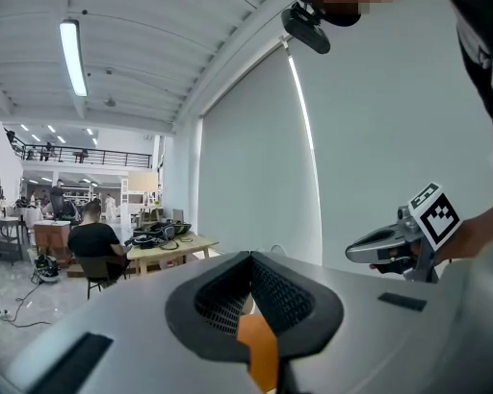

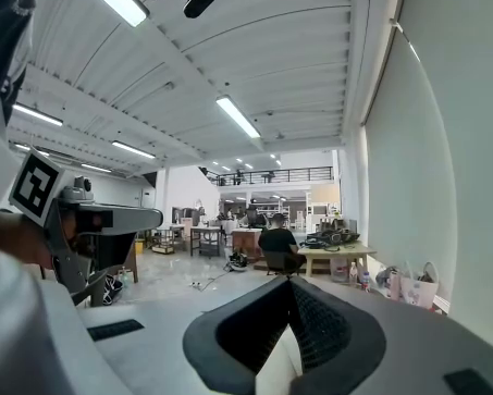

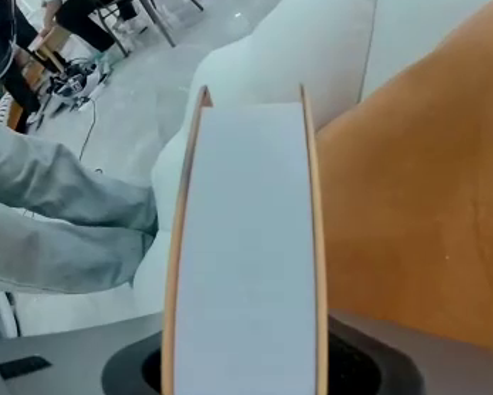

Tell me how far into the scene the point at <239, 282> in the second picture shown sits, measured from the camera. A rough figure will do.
102 in

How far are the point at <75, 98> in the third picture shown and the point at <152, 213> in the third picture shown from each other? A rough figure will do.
51 in

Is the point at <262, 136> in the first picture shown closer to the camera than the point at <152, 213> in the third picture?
no

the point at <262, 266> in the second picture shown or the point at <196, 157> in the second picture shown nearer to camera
the point at <262, 266> in the second picture shown

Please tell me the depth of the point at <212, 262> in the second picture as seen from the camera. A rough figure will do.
148 in

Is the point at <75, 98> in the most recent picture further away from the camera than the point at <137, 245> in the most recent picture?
yes

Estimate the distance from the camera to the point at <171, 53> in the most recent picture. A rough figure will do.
42 in

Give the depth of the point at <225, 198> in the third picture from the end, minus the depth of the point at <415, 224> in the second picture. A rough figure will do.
32 in

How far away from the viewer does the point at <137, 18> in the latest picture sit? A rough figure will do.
50 in

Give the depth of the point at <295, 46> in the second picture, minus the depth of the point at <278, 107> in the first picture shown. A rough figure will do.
12 in

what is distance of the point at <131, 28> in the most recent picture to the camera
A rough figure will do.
52 in

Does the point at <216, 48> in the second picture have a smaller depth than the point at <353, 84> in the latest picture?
no

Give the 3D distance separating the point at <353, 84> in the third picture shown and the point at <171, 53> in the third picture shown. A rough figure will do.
45 in

